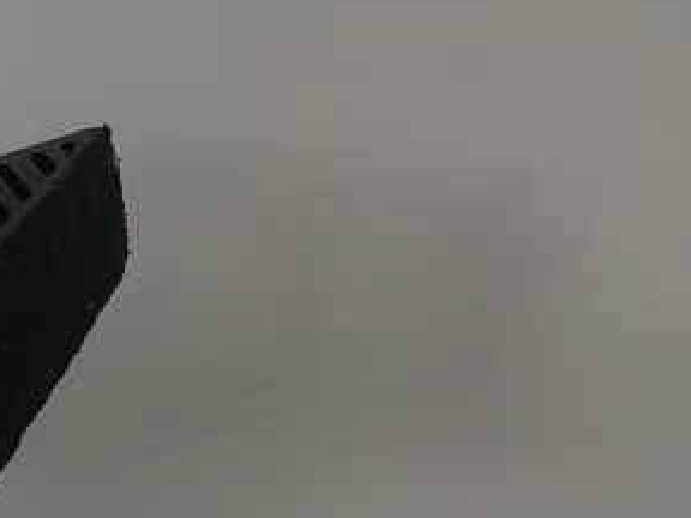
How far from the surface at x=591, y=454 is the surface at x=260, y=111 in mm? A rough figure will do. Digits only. 173
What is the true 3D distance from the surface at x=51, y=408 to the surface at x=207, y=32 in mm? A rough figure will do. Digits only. 157
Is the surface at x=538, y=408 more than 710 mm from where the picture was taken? no
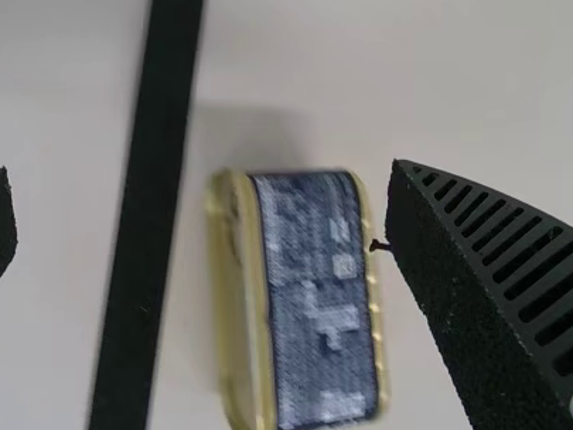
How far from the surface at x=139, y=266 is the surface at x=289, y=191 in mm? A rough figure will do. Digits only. 76
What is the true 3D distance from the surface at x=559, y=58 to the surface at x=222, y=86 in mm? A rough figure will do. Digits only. 178
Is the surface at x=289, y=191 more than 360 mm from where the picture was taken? no
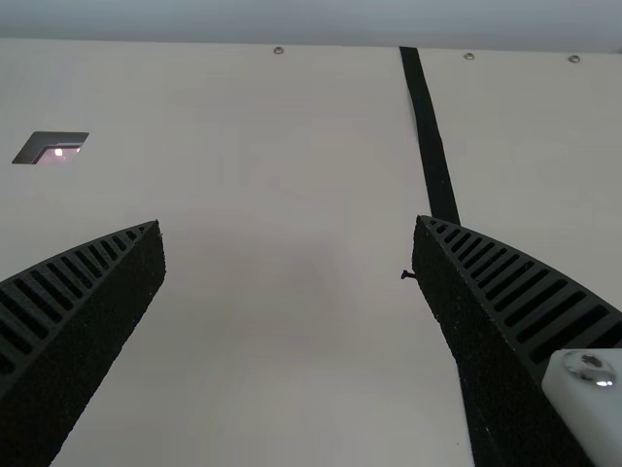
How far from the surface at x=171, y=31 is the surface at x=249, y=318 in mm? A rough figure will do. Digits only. 476
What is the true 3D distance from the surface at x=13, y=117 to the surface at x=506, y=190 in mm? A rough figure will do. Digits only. 546
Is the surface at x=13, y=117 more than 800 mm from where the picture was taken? no
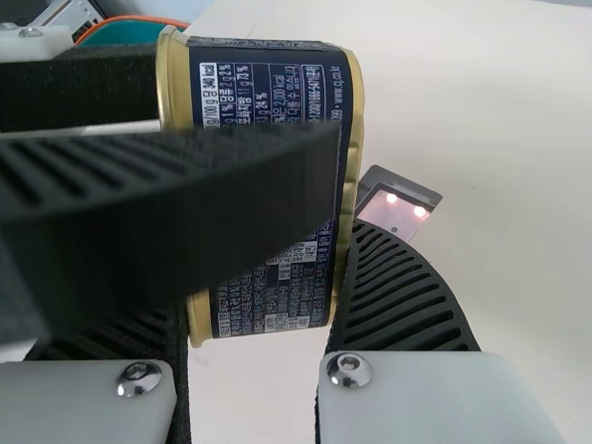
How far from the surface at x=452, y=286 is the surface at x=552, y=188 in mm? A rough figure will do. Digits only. 93
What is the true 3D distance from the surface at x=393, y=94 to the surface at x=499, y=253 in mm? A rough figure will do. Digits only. 168
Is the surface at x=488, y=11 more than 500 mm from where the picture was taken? no
